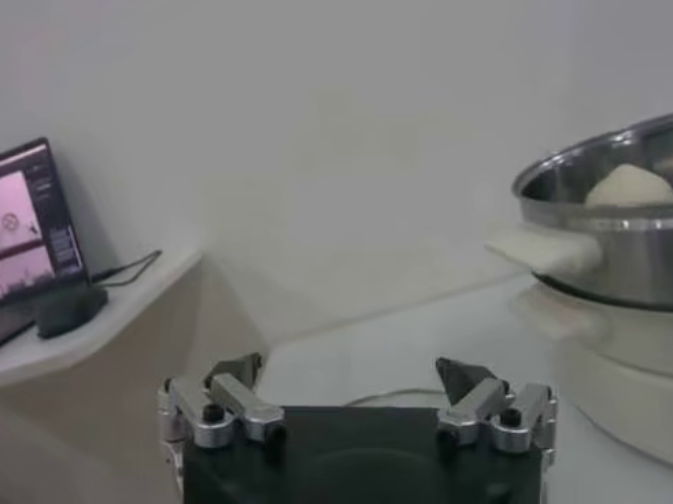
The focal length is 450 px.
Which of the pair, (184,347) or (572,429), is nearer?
(572,429)

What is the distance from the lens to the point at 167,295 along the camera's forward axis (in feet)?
2.643

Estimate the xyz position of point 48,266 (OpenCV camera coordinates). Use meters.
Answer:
(-0.488, 0.024, 0.754)

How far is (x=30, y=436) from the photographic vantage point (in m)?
0.923

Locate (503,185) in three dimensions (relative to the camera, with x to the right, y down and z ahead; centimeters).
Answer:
(25.8, -10.3, 69.9)

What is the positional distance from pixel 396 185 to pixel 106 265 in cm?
53.2

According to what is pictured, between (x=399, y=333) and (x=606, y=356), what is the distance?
347mm

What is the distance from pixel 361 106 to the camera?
2.253 feet

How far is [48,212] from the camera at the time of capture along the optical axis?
0.745m

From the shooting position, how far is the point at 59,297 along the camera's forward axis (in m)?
0.555

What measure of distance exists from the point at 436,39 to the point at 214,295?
547mm

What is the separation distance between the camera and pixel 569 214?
32.6 cm

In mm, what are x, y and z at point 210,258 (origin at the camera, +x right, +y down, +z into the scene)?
(-219, 11, 779)

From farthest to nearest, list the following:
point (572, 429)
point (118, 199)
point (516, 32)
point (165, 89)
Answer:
point (118, 199), point (165, 89), point (516, 32), point (572, 429)

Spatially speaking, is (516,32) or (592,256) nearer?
(592,256)

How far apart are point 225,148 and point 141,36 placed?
0.688 ft

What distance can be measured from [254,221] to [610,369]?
1.807 feet

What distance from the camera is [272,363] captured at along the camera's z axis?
0.727 m

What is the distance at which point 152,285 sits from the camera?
0.622 meters

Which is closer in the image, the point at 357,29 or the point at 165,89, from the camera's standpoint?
the point at 357,29

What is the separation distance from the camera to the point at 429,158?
698 mm

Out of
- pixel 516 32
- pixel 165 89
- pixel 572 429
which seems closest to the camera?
pixel 572 429

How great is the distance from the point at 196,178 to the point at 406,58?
1.249 feet
